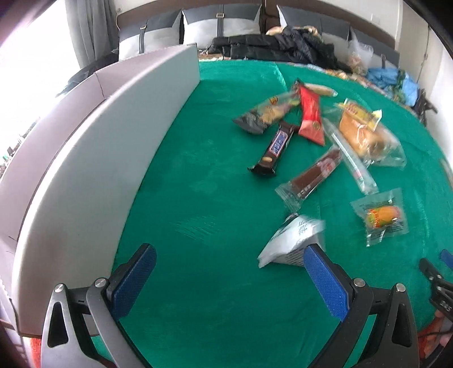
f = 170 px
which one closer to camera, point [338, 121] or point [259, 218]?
point [259, 218]
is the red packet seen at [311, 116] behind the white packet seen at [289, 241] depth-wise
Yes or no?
yes
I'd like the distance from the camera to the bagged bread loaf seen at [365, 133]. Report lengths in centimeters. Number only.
16.9
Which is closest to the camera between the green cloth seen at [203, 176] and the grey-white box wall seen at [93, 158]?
grey-white box wall
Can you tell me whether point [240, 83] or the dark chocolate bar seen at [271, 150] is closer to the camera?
dark chocolate bar seen at [271, 150]
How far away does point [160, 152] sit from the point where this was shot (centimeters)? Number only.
21.1
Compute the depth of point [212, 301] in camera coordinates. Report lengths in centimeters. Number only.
12.0
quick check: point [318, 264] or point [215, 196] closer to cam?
point [318, 264]
